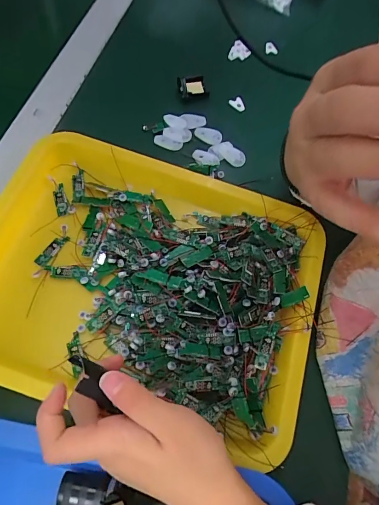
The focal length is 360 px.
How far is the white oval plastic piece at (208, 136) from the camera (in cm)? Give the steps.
Edge pixels: (194, 132), (222, 139)
Physical span ~ 3.7 cm
Apparent span = sqrt((222 - 194)**2 + (139 - 132)**2) = 29 px
Distance from the camera = focal length * physical span / apparent span = 360 * 3.7 / 29 = 45.9 cm
